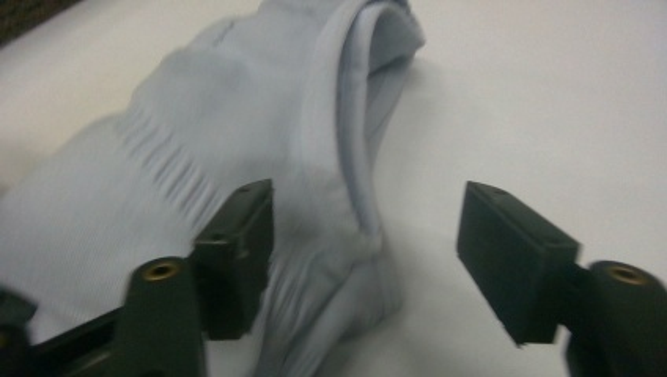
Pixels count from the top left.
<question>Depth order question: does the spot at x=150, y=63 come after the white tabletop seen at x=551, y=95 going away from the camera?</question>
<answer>Yep.</answer>
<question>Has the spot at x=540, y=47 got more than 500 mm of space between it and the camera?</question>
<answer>Nope.</answer>
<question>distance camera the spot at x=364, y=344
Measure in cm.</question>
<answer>15.5 cm.</answer>
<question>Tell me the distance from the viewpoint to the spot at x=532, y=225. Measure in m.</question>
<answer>0.074 m.</answer>
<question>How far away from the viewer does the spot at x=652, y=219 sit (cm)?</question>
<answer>18.3 cm.</answer>
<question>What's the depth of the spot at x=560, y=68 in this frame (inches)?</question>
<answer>10.2 in.</answer>
